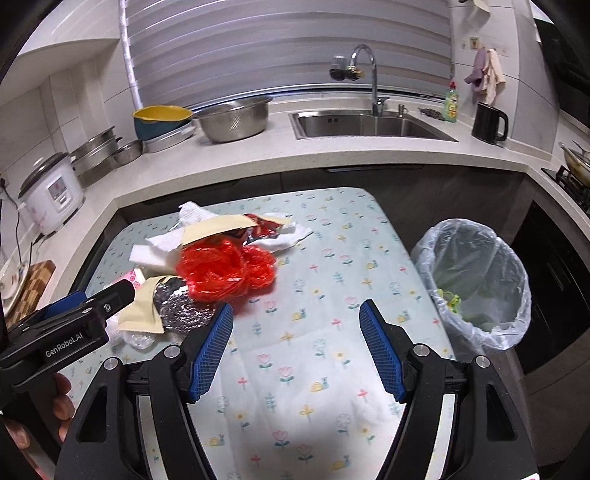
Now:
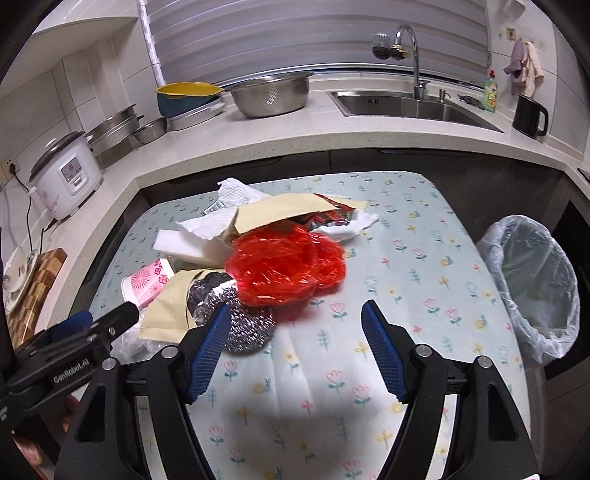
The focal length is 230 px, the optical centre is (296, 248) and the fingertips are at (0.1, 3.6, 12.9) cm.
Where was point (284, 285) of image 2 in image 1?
[217, 283]
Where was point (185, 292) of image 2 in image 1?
[152, 293]
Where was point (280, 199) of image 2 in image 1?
[214, 220]
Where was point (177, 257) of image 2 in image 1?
[148, 267]
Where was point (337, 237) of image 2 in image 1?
[273, 248]
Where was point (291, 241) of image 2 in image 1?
[219, 250]
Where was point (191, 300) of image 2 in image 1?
[158, 300]
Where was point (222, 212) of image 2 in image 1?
[180, 230]
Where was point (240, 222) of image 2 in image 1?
[185, 237]
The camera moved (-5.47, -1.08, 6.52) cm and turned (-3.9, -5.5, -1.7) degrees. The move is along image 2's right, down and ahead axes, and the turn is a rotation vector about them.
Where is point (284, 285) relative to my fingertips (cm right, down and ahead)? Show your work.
Same point in image 1: (217, 283)
Lens distortion: too large to triangulate
Estimated depth: about 18.8 cm
Right of the camera = (x - centre x) * depth / focal length = (284 - 296) * 18.8 / 230 = -1.0 cm
Down from the camera = (y - centre y) * depth / focal length = (285 - 248) * 18.8 / 230 = 3.0 cm
Offset = (right, down, depth) - fingertips = (-1.0, 3.0, 18.8) - (0.1, 3.6, 12.9) = (-1.1, -0.6, 5.9) cm
Between the fingers? no
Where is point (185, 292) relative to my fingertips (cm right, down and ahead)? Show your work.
Same point in image 1: (152, 293)
Lens distortion: too large to triangulate
Estimated depth: about 21.7 cm
Right of the camera: about -11.6 cm
Down from the camera: about 4.6 cm
Offset = (right, down, depth) - fingertips = (-11.6, 4.6, 21.7) - (0.1, 3.6, 12.9) = (-11.7, 1.0, 8.8) cm
Between the fingers? no
